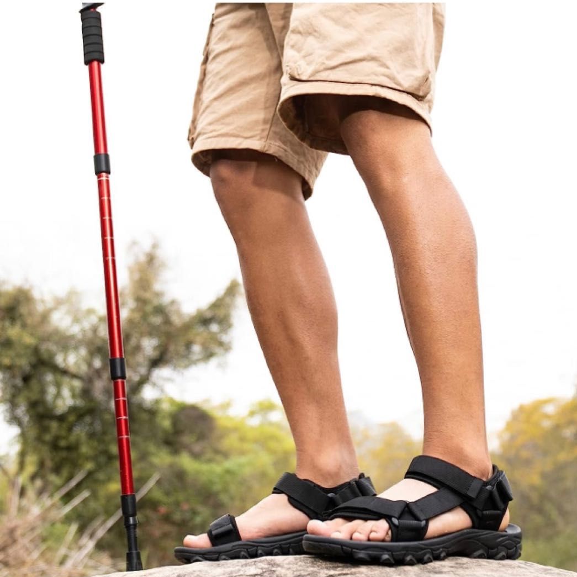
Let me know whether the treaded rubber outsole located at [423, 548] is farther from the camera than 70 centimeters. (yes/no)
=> yes
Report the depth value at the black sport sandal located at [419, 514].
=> 156 centimeters
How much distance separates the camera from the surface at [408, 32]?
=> 163 centimeters
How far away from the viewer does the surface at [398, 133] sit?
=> 165 centimeters
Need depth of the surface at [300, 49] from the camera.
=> 163 centimeters
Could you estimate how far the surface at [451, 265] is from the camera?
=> 162 centimeters
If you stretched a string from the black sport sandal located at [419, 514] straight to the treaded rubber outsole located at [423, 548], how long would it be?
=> 4 centimeters
